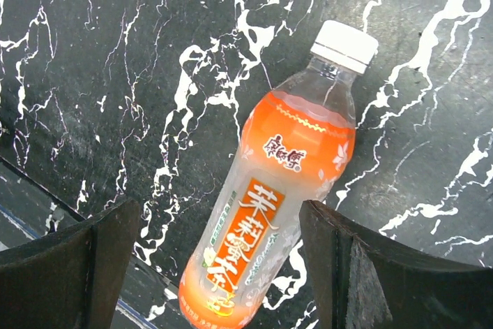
Input: In a sideways sweep starting at the far right edge of the camera view, does the gripper line up with the white cap seen at (344, 45) after or before its current spot?
Output: before
Input: If the white cap seen at (344, 45) were pushed directly toward the centre of the photo, which way would it move in the image, left or right?
Output: left
